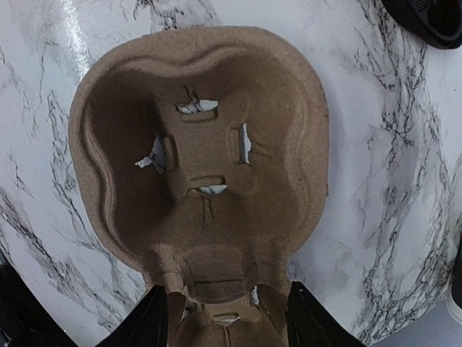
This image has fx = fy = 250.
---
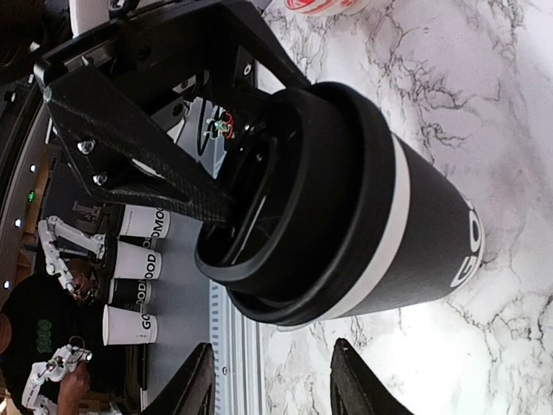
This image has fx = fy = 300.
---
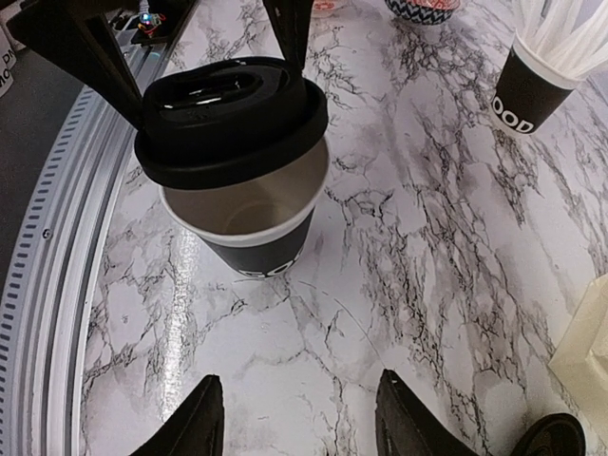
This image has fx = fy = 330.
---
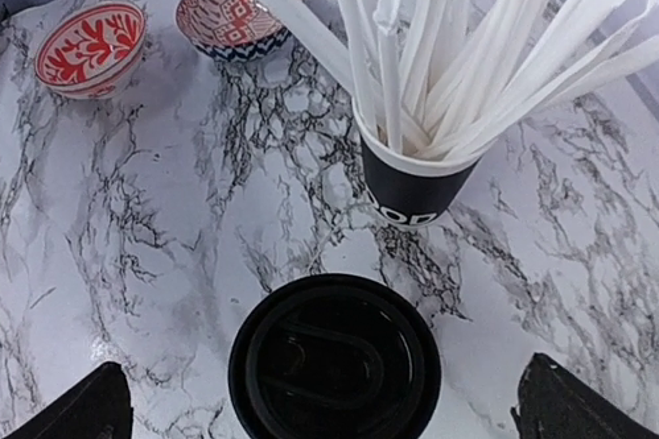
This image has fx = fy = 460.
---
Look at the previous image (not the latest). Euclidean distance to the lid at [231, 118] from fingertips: 9 cm
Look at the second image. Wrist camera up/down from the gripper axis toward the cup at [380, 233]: up
